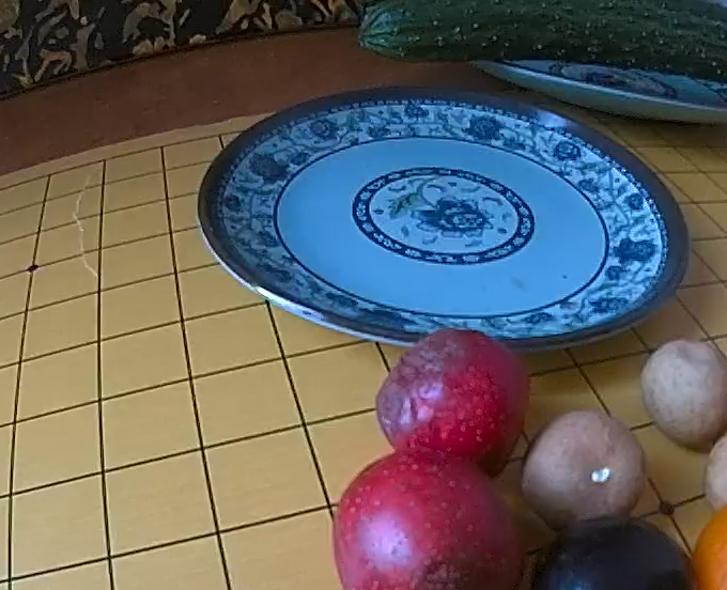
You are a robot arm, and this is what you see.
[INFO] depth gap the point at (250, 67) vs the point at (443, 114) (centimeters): 8.8
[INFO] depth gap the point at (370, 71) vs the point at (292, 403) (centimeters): 17.7
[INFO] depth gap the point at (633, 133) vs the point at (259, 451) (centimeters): 13.6
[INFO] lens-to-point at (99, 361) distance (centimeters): 16.2
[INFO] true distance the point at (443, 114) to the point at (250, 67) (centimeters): 13.7
